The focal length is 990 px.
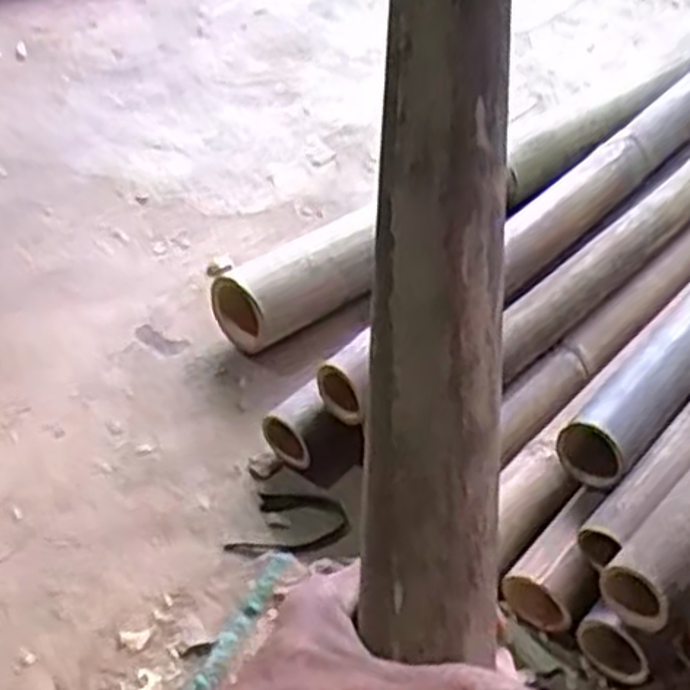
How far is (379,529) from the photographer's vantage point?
0.372m

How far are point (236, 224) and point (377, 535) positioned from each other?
0.748 metres

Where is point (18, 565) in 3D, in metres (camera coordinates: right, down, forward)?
(-0.238, 0.161, 0.739)

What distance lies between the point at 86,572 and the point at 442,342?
0.454 meters

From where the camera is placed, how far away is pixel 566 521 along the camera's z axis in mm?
707

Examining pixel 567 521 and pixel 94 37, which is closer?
pixel 567 521

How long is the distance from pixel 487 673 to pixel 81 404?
57.6cm

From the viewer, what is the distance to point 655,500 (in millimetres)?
652

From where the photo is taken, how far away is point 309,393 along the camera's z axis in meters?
0.789

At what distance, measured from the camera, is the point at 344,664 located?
354 mm

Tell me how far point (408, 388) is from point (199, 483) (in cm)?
44.6

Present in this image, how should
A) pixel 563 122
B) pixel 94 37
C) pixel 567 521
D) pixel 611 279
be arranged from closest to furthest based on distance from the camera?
pixel 567 521, pixel 611 279, pixel 563 122, pixel 94 37

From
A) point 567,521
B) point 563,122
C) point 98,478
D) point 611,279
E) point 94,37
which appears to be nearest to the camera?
point 567,521

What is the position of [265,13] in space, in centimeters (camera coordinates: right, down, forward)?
(-11.6, -48.6, 148.0)

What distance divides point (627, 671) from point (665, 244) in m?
0.443

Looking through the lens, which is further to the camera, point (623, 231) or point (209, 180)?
point (209, 180)

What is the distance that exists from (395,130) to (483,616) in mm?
189

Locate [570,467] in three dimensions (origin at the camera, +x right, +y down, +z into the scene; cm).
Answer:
(16.4, 8.9, 71.1)

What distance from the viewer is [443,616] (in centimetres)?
35.7

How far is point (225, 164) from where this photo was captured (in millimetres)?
1156

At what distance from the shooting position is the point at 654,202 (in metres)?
0.956

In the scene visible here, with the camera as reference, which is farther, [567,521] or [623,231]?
[623,231]

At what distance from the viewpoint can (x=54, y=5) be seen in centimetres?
142.8
